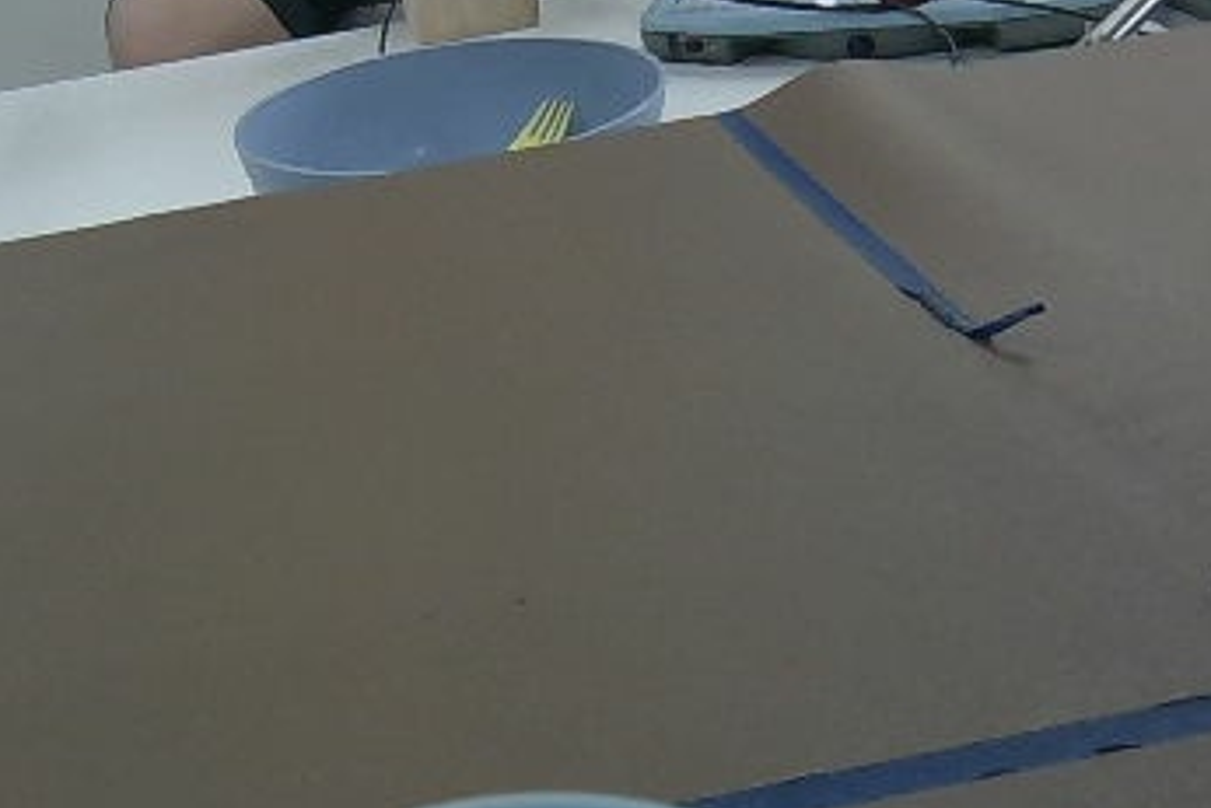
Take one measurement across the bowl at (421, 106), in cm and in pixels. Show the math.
Physical size: about 19.5 cm
Edges: (235, 142), (651, 63)
Apparent size = sqrt((651 - 235)^2 + (142 - 63)^2) = 423 px
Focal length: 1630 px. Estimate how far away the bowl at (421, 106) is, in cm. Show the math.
Depth = focal length * physical size / apparent size = 1630 * 19.5 / 423 = 75.1 cm
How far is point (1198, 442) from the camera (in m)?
0.389
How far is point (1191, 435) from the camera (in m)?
0.393
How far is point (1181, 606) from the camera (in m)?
0.336
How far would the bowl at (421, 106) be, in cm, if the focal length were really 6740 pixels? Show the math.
Depth = focal length * physical size / apparent size = 6740 * 19.5 / 423 = 310.7 cm
